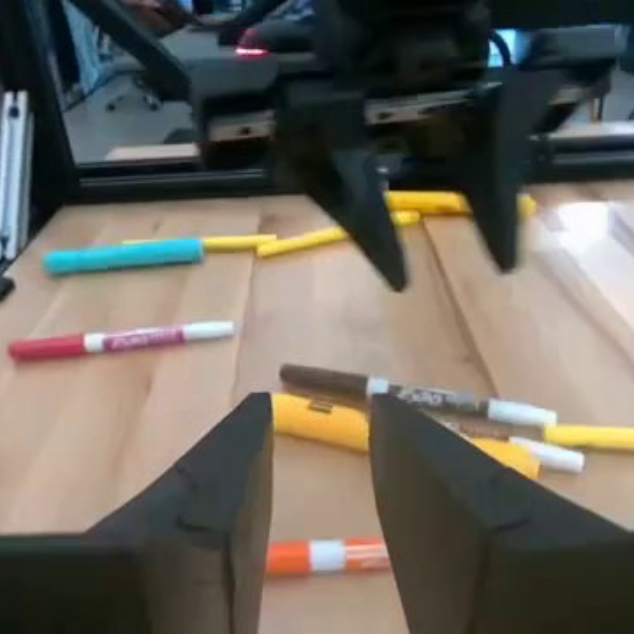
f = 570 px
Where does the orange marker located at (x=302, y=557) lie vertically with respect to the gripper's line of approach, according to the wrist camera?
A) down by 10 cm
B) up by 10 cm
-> A
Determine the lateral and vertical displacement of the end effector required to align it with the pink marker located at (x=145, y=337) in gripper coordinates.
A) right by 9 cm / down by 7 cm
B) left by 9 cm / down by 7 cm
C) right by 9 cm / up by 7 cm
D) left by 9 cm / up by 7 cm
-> B
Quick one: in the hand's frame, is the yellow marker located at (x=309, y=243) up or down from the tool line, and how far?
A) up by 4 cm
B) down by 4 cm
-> B
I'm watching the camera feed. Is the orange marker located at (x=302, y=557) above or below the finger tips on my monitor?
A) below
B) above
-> A
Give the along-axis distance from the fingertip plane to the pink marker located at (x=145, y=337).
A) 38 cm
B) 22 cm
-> B
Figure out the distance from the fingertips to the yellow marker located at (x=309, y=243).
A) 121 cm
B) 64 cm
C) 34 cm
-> C
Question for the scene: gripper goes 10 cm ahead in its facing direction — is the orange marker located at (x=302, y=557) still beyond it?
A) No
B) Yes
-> A
